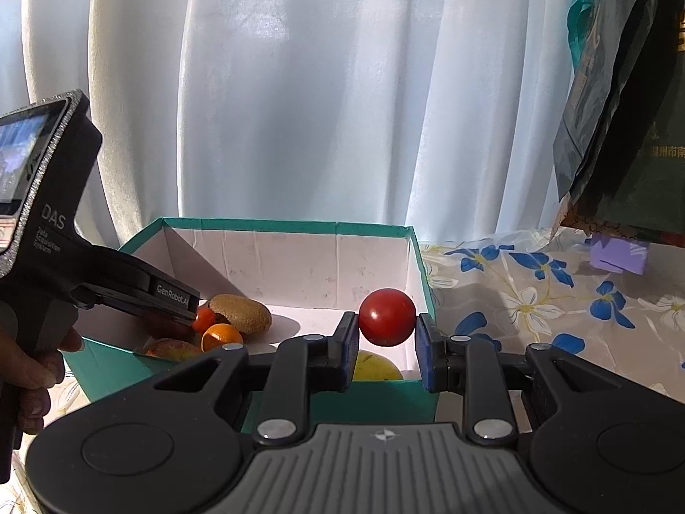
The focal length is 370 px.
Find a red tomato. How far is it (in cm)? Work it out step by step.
Location: (387, 311)
Endpoints: (387, 288), (387, 346)
Size in the image = 346 - 288 = 58 px
Physical size ≈ 2.1 cm
Depth = focal length × physical size / size in the image = 370 × 2.1 / 58 = 13.4 cm
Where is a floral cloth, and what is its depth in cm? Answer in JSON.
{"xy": [518, 289], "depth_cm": 46.8}
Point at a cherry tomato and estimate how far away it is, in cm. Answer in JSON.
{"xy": [207, 323], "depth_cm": 31.7}
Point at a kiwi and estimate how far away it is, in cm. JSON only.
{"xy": [245, 314], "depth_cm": 33.9}
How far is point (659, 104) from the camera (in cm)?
27.2
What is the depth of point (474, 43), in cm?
44.2
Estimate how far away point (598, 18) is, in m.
0.311
